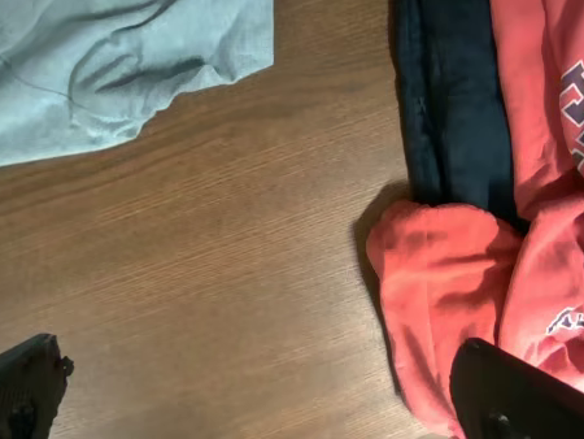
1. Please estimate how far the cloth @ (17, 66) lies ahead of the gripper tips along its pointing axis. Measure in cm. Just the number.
22.3
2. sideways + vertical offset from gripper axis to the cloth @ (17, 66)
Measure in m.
left 0.164 and up 0.038
